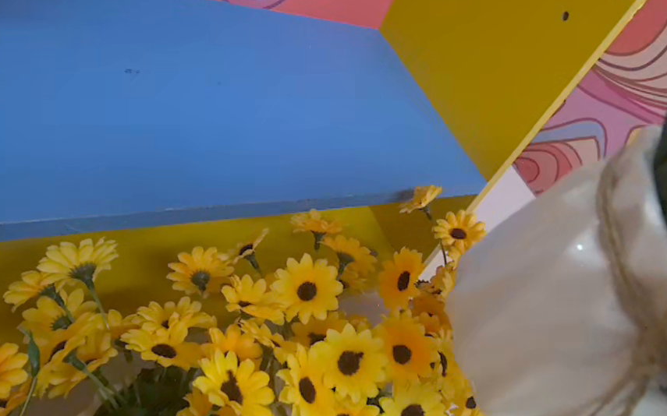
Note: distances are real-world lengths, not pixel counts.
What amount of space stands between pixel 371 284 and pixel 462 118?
21.0 cm

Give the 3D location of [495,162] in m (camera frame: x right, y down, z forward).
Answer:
(0.142, -0.035, 0.457)

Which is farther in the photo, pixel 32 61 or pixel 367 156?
pixel 367 156

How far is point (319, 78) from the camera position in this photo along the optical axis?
448 mm

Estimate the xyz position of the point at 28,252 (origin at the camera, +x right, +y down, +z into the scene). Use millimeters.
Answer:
(-150, 22, 266)

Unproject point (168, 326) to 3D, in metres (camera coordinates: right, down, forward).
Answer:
(-0.085, 0.059, 0.271)

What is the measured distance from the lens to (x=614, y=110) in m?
0.780

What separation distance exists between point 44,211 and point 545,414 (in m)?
0.235

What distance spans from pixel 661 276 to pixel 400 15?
1.503 ft

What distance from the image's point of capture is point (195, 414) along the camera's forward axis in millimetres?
230

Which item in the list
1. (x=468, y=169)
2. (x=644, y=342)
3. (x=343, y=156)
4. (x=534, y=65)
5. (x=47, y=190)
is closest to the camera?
(x=644, y=342)

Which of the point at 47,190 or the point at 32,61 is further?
the point at 32,61

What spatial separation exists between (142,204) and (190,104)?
0.093m

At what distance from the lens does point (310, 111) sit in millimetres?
411

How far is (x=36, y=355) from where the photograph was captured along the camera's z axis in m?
0.218

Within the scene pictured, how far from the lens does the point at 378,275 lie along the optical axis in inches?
13.23

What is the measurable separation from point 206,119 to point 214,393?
0.635 feet

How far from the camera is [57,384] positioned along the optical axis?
0.809 feet

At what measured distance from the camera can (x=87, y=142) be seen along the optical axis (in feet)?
0.972

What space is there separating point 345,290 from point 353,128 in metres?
0.138

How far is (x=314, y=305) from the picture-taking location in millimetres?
284

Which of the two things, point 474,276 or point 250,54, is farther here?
point 250,54

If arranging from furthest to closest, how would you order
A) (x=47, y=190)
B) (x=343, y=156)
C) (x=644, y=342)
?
(x=343, y=156) > (x=47, y=190) > (x=644, y=342)
